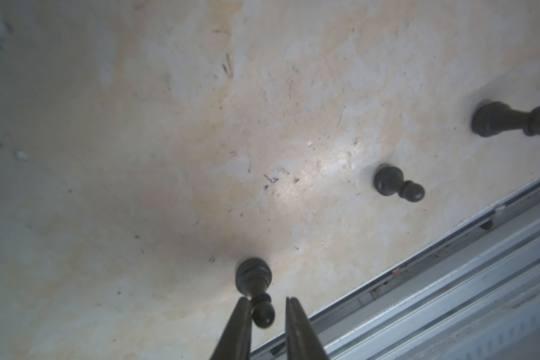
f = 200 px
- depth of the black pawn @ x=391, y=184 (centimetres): 10.6
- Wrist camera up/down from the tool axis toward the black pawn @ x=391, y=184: up
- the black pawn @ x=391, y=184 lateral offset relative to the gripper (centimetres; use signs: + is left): -6.8
